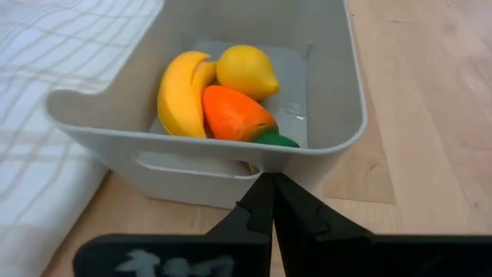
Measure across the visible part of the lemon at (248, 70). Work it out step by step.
Actual size ≈ 5.0 cm
Endpoints: (220, 58), (279, 84)
Size in the image = √((279 - 220)² + (84 - 58)²) = 64 px
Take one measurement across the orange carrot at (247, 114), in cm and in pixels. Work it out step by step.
Actual size ≈ 4.8 cm
Endpoints: (204, 111), (273, 116)
Size in the image = √((273 - 204)² + (116 - 111)²) = 69 px
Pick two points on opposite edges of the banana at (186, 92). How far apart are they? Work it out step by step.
Actual size ≈ 3.1 cm
Endpoints: (159, 89), (201, 95)
Size in the image = √((201 - 159)² + (95 - 89)²) = 42 px
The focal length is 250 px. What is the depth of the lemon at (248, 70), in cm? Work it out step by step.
Distance from the camera = focal length × actual size / size in the image = 250 × 5.0 / 64 = 19.5 cm
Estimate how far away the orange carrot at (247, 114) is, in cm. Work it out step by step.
Distance from the camera = focal length × actual size / size in the image = 250 × 4.8 / 69 = 17.4 cm
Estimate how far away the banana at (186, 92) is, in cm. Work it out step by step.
Distance from the camera = focal length × actual size / size in the image = 250 × 3.1 / 42 = 18.5 cm
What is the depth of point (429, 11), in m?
0.323
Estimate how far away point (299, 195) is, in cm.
7.9
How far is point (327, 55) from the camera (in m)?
0.185
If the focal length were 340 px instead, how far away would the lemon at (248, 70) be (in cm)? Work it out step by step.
Distance from the camera = focal length × actual size / size in the image = 340 × 5.0 / 64 = 26.6 cm
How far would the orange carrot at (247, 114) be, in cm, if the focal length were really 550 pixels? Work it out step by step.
Distance from the camera = focal length × actual size / size in the image = 550 × 4.8 / 69 = 38.3 cm
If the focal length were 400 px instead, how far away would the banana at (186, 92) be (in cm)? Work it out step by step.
Distance from the camera = focal length × actual size / size in the image = 400 × 3.1 / 42 = 29.5 cm
